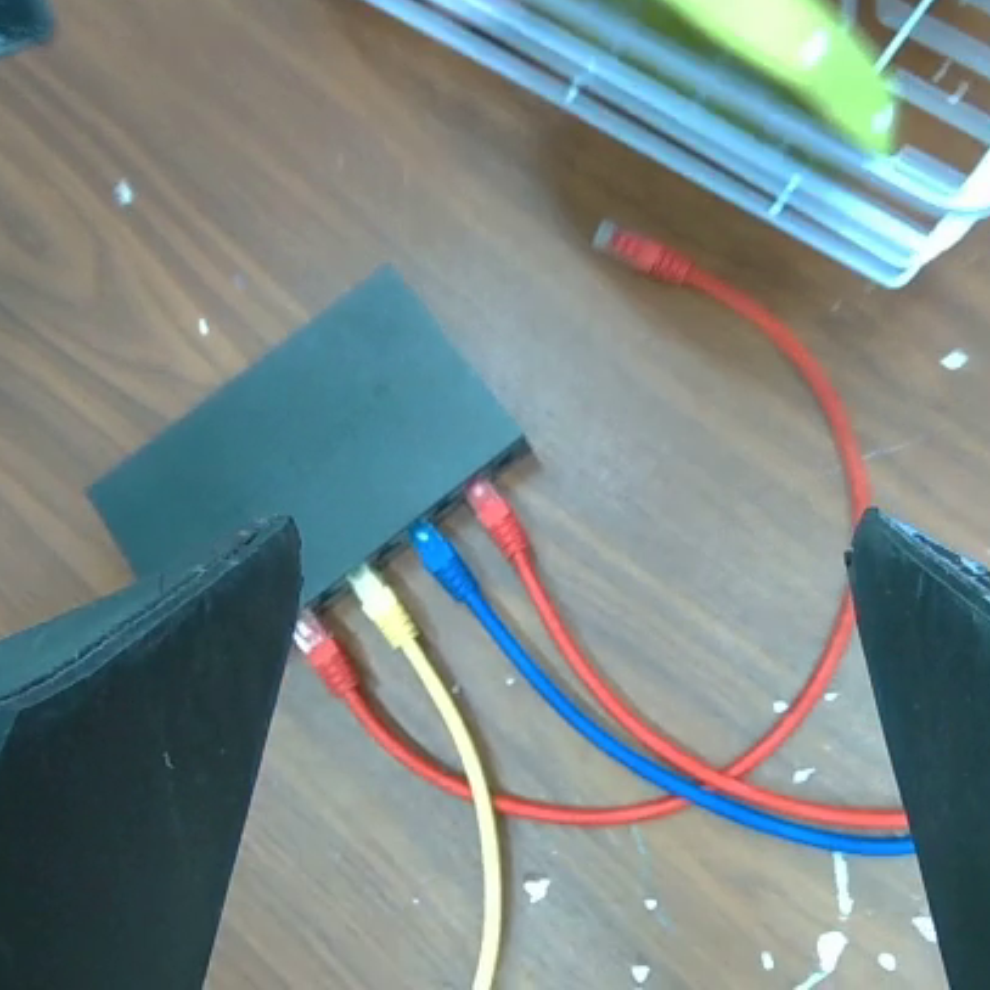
[request] how far is the red plug seen at <626, 246> in front of gripper along the direction its pointing
[a] 545 millimetres
[b] 251 millimetres
[reply] [b]
[request] how far is the red connector seen at <319, 648> in front of gripper along the direction its pointing
[a] 327 millimetres
[b] 89 millimetres
[c] 171 millimetres
[reply] [b]
[request] Tell me the sideways distance I'd have to cover to line up with the red plug seen at <626, 246>.
[a] left 22 millimetres
[b] right 22 millimetres
[reply] [b]
[request] side-to-side offset of the red connector seen at <319, 648> from fingertips
[a] right 100 millimetres
[b] left 100 millimetres
[reply] [b]
